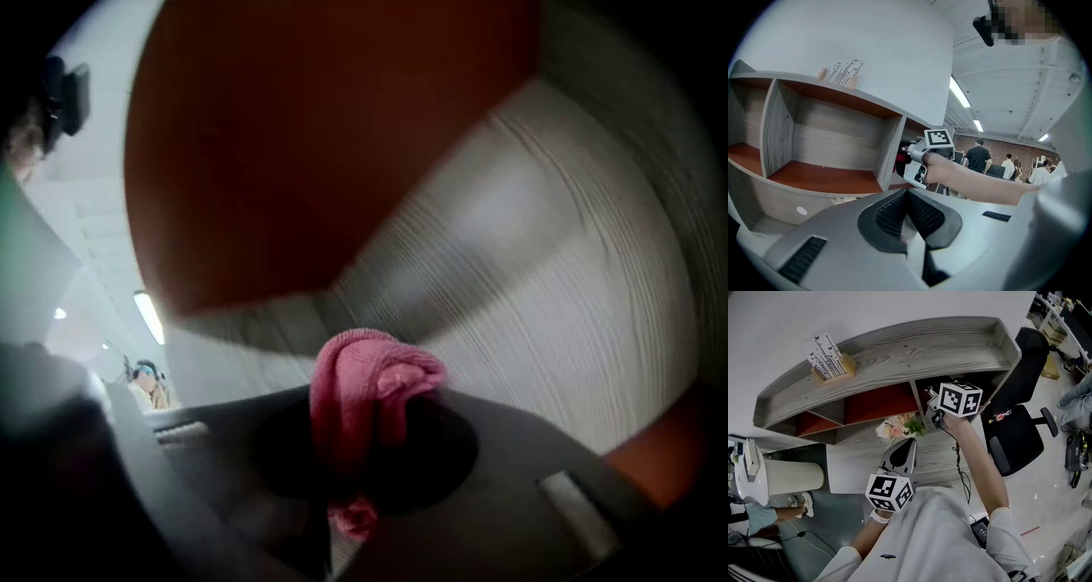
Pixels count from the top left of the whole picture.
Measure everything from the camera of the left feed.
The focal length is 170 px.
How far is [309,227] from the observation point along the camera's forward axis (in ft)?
0.283

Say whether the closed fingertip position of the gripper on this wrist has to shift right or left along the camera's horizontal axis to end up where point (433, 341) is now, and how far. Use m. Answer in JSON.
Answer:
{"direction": "right", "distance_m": 0.058}

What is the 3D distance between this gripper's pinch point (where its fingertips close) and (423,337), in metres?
0.057

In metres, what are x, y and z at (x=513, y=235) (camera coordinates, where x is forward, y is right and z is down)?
(0.080, 0.088, -0.033)

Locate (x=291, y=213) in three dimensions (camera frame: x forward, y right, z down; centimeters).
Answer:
(7.1, -3.3, -3.6)

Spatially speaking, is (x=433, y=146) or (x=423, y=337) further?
(x=423, y=337)

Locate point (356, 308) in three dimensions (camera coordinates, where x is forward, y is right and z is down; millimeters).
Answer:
(150, -6, 15)

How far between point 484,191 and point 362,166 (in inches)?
2.94

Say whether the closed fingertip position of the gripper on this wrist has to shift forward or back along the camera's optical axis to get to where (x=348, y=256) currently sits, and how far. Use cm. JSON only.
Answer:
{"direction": "forward", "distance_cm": 3.1}

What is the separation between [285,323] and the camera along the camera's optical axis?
11.1 centimetres

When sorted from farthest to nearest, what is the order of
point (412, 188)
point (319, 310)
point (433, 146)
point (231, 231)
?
point (319, 310) → point (412, 188) → point (433, 146) → point (231, 231)

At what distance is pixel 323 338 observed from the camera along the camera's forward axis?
0.412ft

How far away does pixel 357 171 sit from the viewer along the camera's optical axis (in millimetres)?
73

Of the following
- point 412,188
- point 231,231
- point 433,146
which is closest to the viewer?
point 231,231

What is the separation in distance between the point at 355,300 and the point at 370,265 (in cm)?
3.4

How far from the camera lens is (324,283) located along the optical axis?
0.148 meters

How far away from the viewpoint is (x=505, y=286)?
87 mm

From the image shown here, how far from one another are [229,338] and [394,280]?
11.4cm

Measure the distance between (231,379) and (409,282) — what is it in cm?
12.4

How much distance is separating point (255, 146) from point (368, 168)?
0.173 feet

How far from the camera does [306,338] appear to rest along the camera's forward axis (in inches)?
4.57

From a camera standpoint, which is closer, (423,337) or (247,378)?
(247,378)

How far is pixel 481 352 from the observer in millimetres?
100

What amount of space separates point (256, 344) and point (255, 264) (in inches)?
1.84

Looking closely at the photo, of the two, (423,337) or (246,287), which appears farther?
(423,337)

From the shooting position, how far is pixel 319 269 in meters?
0.125

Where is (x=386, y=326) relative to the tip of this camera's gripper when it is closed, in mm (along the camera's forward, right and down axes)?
(30, 26, -24)
